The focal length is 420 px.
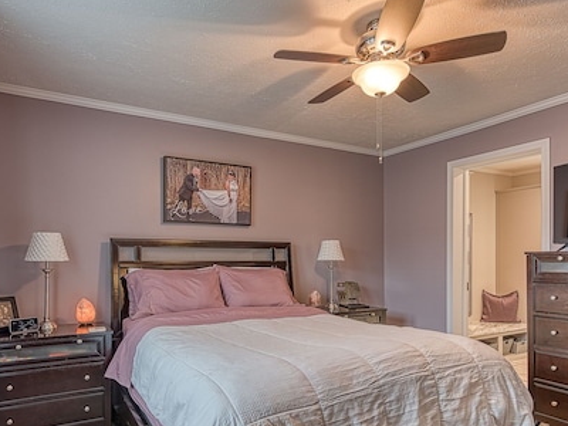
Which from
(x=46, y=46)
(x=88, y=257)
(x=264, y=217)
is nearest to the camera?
(x=46, y=46)

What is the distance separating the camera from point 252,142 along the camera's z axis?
4.33 meters

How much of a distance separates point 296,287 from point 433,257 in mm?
1512

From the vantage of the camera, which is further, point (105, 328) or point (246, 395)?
point (105, 328)

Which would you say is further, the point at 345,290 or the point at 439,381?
the point at 345,290

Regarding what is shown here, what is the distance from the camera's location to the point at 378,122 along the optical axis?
413cm

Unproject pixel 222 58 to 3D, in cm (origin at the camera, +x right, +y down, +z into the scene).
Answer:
(-41, -99, 285)

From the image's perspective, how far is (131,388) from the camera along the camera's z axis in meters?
2.47

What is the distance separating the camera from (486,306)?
5527 millimetres

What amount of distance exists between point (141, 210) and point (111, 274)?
2.04 feet

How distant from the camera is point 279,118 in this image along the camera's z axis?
3.99 m

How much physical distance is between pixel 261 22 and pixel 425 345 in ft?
6.33

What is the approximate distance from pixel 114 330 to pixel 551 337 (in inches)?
128

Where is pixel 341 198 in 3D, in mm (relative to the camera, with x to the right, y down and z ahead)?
(654, -150, 4862)

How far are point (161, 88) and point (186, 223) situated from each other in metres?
1.19

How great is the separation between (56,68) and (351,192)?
10.3ft

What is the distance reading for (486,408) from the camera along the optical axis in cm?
191

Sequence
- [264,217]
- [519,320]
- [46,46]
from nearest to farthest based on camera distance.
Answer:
[46,46]
[264,217]
[519,320]

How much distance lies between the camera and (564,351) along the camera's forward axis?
2813mm

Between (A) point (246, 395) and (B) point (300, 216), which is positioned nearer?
(A) point (246, 395)

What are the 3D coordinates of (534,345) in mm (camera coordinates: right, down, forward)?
(1814, 970, 2982)

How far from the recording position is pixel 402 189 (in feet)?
16.3

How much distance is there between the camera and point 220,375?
1592 millimetres
